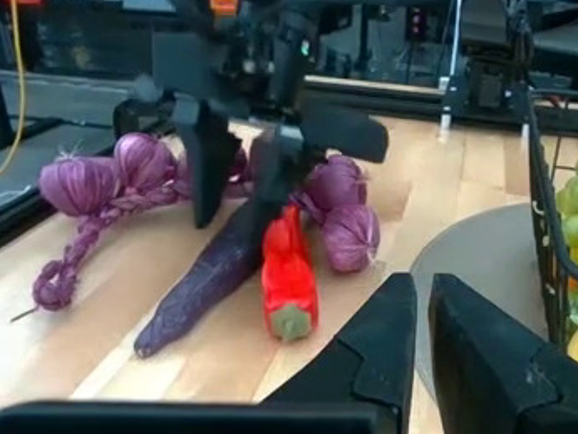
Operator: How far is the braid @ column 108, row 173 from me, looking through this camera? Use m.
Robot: 0.466 meters
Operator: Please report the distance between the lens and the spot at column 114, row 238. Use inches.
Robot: 19.5 inches
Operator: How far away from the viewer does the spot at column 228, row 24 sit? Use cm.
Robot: 35.0 centimeters
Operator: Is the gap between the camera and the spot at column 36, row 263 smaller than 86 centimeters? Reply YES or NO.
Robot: YES
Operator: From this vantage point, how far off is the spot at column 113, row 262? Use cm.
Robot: 46.2 centimeters
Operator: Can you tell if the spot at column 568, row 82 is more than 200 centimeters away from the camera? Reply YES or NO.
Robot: NO
